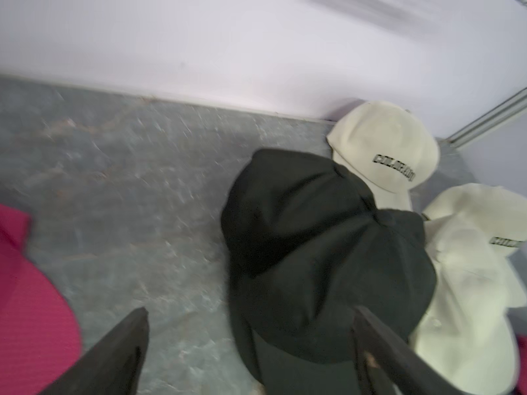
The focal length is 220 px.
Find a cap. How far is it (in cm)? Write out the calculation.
Position in the image: (383, 143)
Endpoints: (350, 111), (418, 184)
Span in pixels = √((418 - 350)² + (184 - 111)²) = 100 px
True span ≈ 17.3 cm
Distance from the camera = focal length · true span / span in pixels = 220 · 17.3 / 100 = 38.1 cm
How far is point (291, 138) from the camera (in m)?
0.41
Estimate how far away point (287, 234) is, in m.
0.20
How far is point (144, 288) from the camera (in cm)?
23.0
